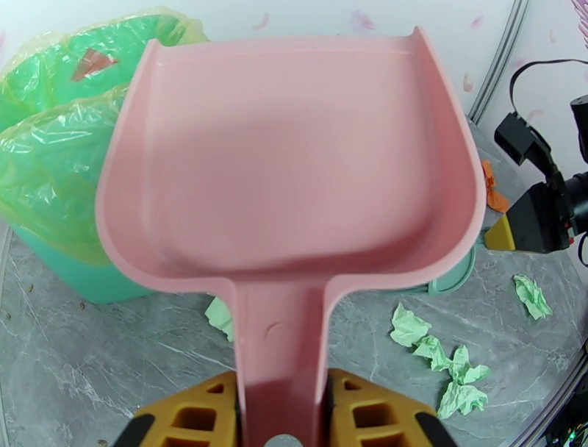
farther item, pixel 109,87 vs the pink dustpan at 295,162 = pixel 109,87
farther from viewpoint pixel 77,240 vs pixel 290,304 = pixel 77,240
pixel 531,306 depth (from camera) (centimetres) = 37.3
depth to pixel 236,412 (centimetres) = 6.8
